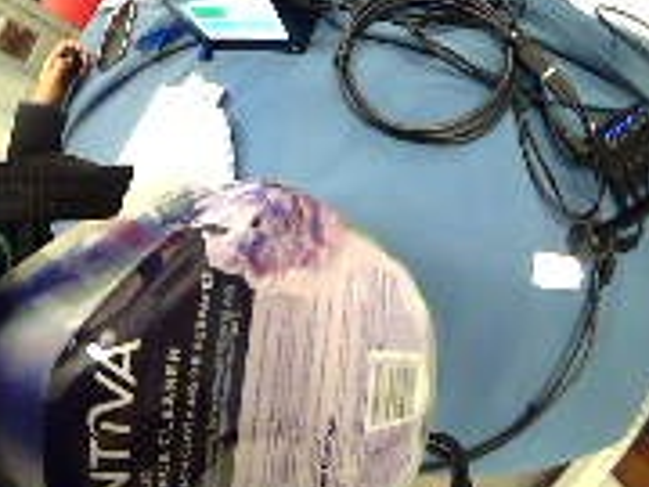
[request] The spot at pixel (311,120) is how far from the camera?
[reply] 22.4 centimetres
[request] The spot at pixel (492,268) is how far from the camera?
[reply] 18.9 centimetres
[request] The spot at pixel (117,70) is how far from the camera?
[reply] 27.8 centimetres
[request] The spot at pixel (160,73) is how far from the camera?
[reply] 26.6 centimetres
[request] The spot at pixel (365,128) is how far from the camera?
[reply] 21.2 centimetres
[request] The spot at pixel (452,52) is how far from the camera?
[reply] 17.3 centimetres
